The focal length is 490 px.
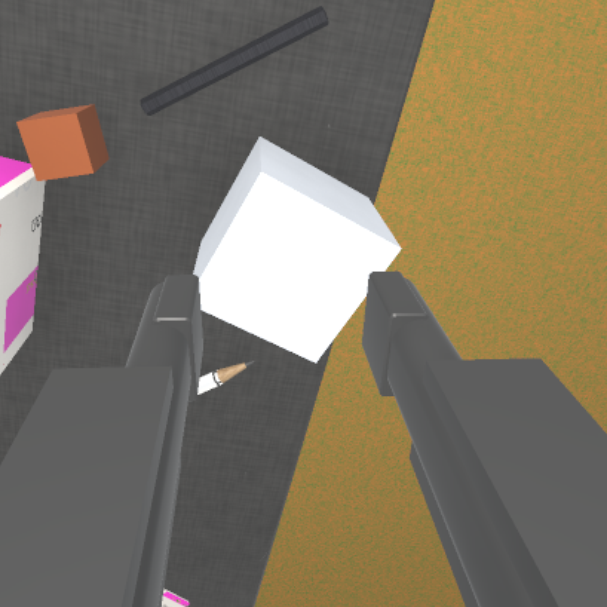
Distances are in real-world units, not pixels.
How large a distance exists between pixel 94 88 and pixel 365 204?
12.5 cm

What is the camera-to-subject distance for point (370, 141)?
0.22 meters

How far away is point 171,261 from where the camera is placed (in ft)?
0.78

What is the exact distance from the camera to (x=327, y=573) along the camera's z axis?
5.869 ft

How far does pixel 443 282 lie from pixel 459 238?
11.9 cm

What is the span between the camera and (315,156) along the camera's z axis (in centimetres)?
21.8

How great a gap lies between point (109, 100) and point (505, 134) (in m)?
1.04

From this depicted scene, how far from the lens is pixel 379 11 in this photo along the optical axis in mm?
190

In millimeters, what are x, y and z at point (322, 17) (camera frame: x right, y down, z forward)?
(8, -111, 183)

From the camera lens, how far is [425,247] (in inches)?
46.62

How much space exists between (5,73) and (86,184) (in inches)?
2.15

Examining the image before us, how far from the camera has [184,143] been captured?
20.9cm

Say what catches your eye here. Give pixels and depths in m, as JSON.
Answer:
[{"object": "block", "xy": [291, 253], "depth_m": 0.177}]

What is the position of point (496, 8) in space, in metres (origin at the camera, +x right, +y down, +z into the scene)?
(0.368, -0.567, 0.936)

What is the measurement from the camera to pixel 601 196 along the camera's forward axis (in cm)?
115.9
